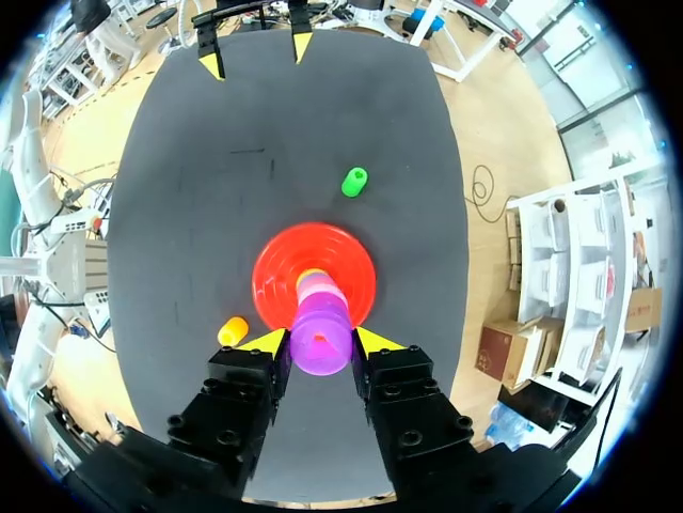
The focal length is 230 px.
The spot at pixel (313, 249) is 2.2 cm above the table.
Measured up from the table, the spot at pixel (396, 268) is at 0.0 cm.
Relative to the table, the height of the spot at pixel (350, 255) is 2.1 cm.
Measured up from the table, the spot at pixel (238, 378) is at 24.2 cm.
